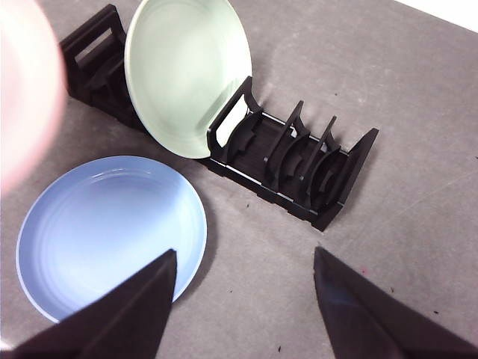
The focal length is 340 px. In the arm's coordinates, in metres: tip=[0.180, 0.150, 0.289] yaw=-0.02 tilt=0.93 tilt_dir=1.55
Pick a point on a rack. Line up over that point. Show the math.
Rack: pixel (298, 160)
Where the gripper would land: (240, 344)
Offset right in the picture ≈ 0.074 m
Offset up in the picture ≈ 0.220 m
Picture right, in the arm's axes = (cos(yaw), sin(yaw)) = (cos(-0.02), sin(-0.02)) = (1.000, -0.020)
Picture up, in the arm's axes = (-sin(yaw), cos(yaw)) = (0.020, 1.000)
Move = offset right × picture right + offset up × picture up = 0.074 × (1.000, -0.020) + 0.220 × (0.020, 1.000) = (0.078, 0.219) m
Goal = tip + move = (0.180, 0.150) + (0.078, 0.219) = (0.258, 0.369) m
Length of the move = √(0.078² + 0.219²) = 0.232 m
Lined up before the move (within 0.02 m)? 0.232 ≥ 0.02, so no
